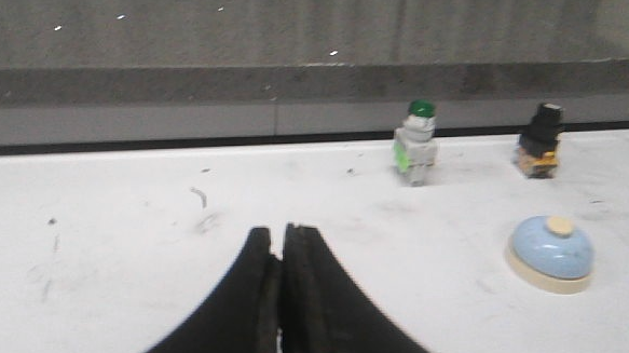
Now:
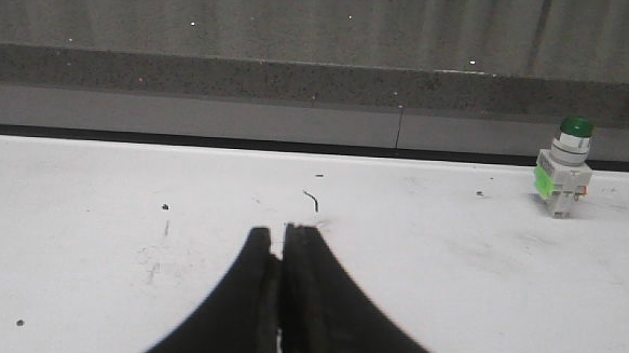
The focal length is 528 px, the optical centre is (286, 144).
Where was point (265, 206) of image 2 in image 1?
[155, 208]
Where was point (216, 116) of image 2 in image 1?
[96, 122]
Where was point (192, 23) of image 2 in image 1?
[59, 27]
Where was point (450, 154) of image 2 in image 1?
[324, 136]
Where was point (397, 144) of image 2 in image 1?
[276, 131]
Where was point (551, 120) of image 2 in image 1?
[405, 99]
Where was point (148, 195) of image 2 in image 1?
[33, 211]
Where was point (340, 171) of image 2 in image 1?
[225, 163]
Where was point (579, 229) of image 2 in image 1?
[431, 194]
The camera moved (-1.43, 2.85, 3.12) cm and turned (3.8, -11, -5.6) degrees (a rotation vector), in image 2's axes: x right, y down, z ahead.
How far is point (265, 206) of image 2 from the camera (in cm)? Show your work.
Match in image 1: (155, 208)
Lens distortion: small
Without the rotation = (155, 208) rotated by (-3.8, 11, 5.6) degrees = (251, 233)
Shift in y = 233 - 206 = 27 px
Pixels from centre = 233 - 144 = 89 px
Depth = (focal length * move down - pixels from centre * move ahead) / shift = (528 * 2.85 - 89 * 3.12) / 27 = (1504.8 - 277.68) / 27 = 1227.12 / 27 = 45.4 cm
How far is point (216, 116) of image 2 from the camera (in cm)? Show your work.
Match in image 1: (96, 122)
Lens distortion: small
Without the rotation = (96, 122) rotated by (-3.8, 11, 5.6) degrees = (206, 145)
Shift in y = 145 - 116 = 29 px
Pixels from centre = 145 - 144 = 1 px
Depth = (focal length * move down - pixels from centre * move ahead) / shift = (528 * 2.85 - 1 * 3.12) / 29 = (1504.8 - 3.12) / 29 = 1501.68 / 29 = 51.8 cm
